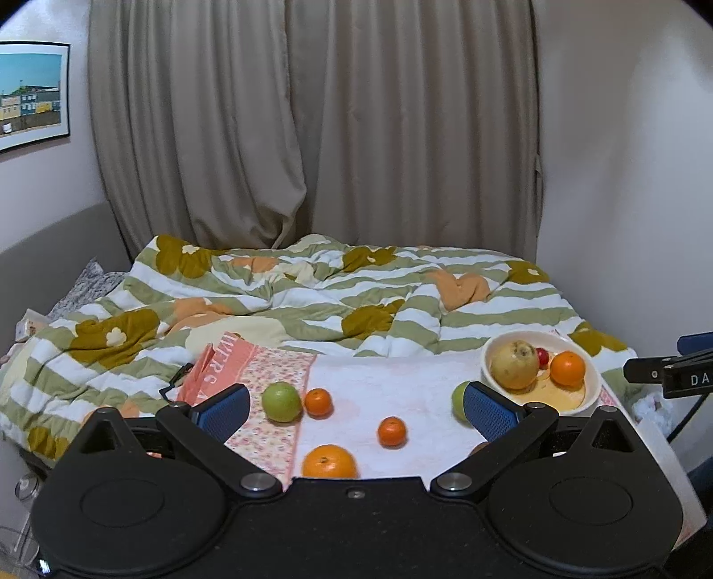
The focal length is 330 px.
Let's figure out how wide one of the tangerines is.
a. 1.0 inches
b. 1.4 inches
b
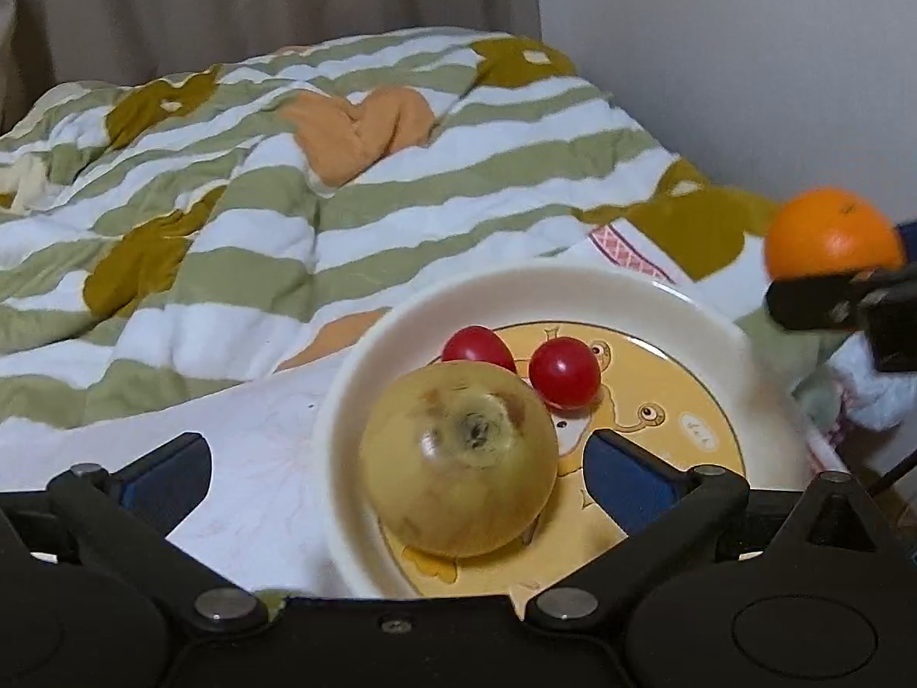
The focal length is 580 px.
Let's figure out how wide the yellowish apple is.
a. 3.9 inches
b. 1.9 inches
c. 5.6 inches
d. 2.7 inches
d
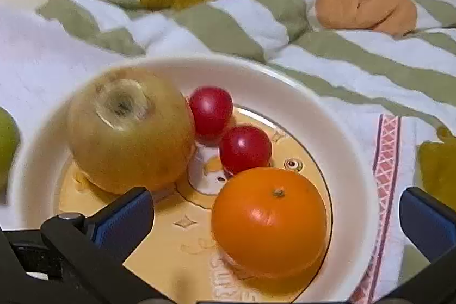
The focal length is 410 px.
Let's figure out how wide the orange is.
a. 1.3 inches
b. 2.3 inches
b
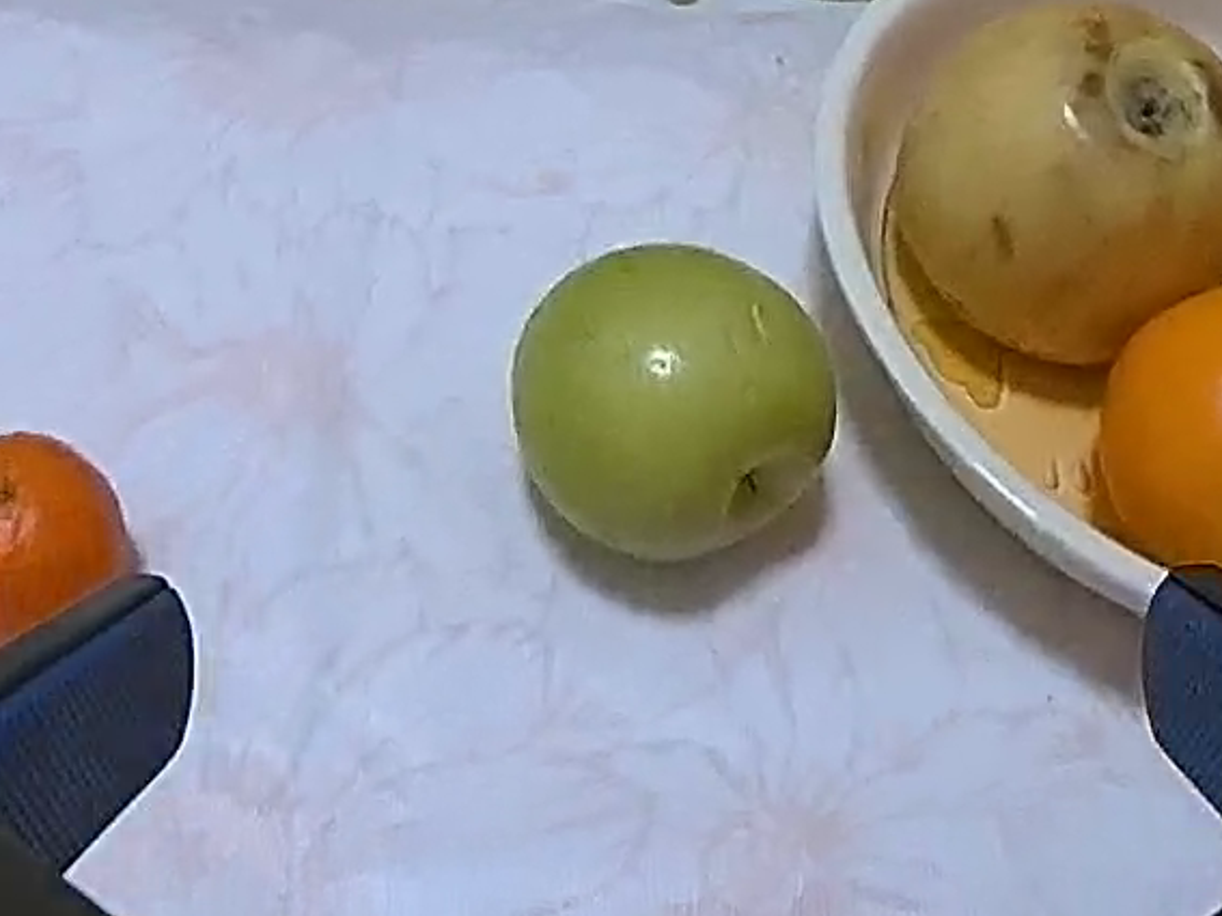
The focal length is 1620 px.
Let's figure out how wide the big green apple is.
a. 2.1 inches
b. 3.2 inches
a
